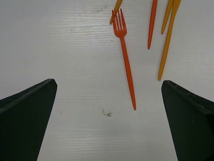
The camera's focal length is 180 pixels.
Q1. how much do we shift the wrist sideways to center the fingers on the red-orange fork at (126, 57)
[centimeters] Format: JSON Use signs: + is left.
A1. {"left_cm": -2.4}

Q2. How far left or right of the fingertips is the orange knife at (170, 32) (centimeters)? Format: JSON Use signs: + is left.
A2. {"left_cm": -10.3}

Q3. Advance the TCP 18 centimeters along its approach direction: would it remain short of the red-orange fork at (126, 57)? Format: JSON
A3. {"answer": false}

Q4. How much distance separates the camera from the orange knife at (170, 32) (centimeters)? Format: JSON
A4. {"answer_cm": 31.9}

